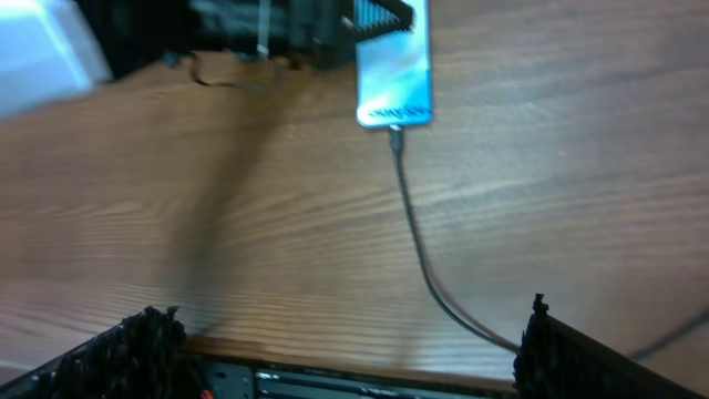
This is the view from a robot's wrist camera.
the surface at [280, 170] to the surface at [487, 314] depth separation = 80 mm
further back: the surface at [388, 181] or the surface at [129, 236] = the surface at [129, 236]
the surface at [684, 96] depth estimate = 301 mm
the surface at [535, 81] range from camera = 340 mm
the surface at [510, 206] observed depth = 348 mm
